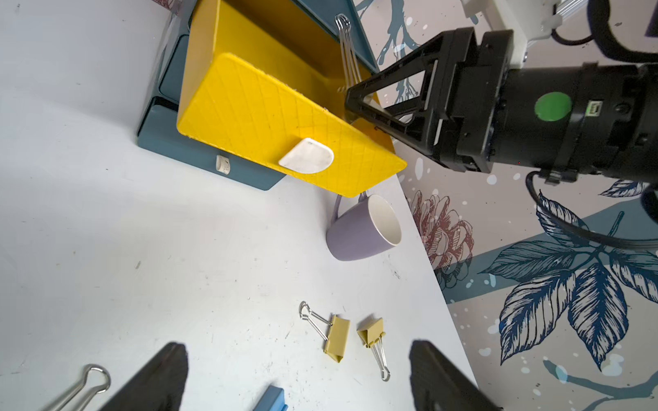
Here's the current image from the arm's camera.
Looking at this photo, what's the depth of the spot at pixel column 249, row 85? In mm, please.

153 mm

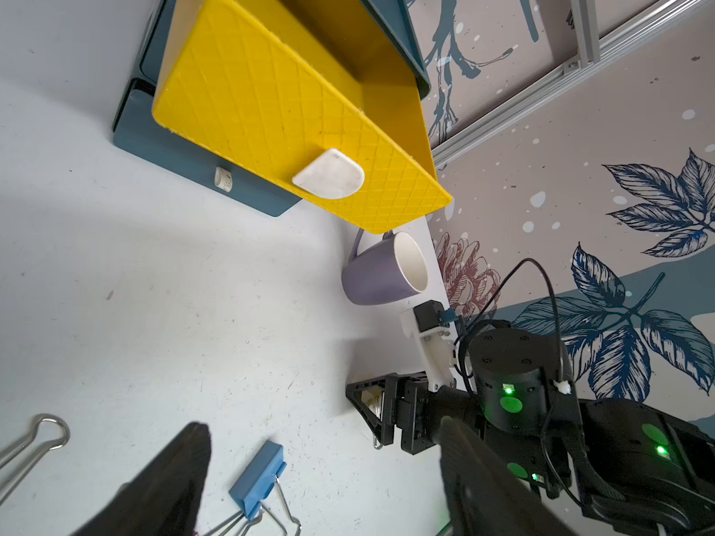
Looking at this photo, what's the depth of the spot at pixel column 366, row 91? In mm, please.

308 mm

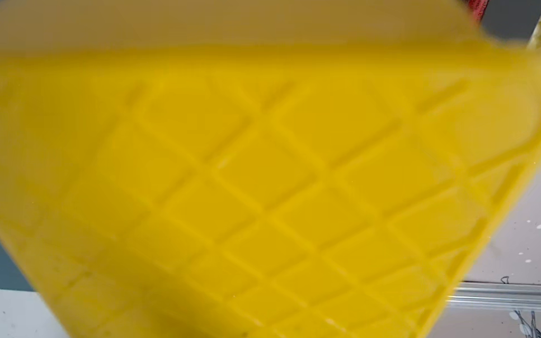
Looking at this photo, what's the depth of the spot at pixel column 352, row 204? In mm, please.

46 mm

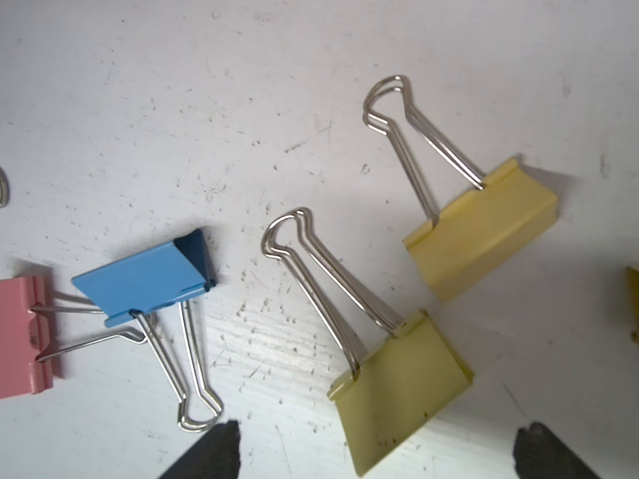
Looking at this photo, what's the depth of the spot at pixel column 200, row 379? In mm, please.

164 mm

